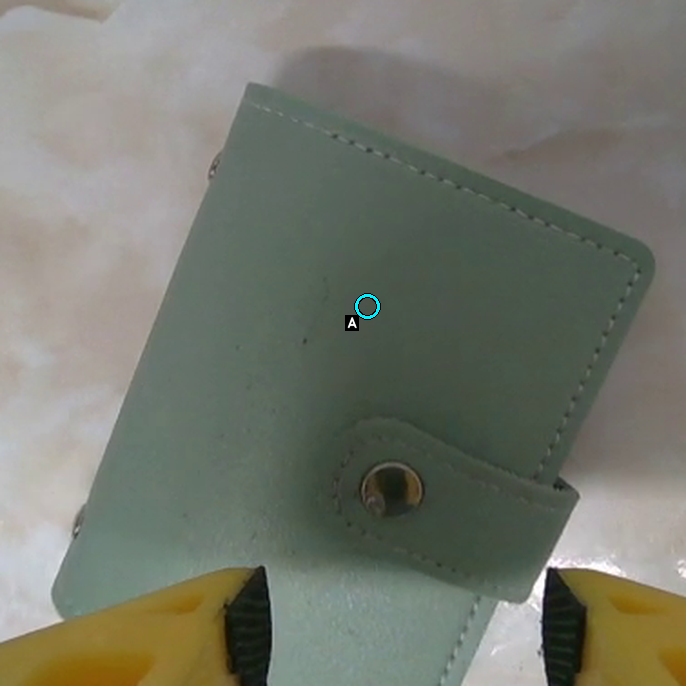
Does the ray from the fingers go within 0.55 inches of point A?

nope

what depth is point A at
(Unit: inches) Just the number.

4.5

